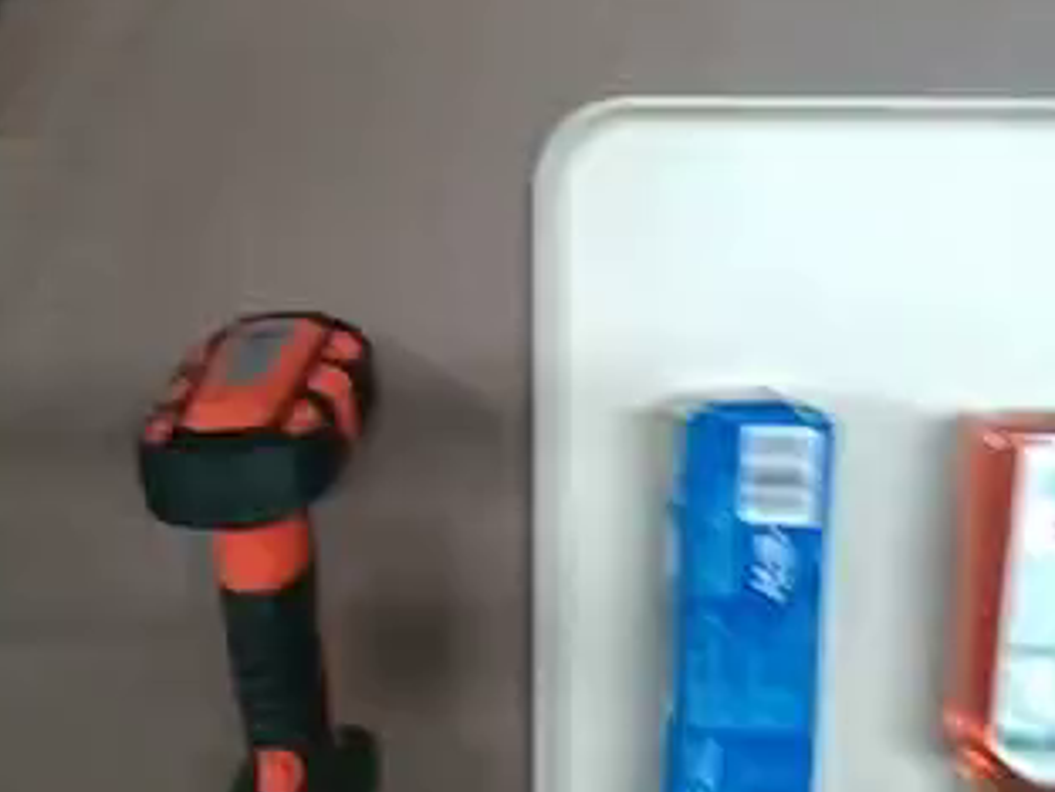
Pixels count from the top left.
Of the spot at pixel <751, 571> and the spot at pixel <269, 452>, the spot at pixel <751, 571> is lower.
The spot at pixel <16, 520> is 0mm above the work surface.
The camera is 507mm above the work surface.
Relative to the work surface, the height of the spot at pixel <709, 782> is 57mm.
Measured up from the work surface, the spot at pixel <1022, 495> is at 60mm.
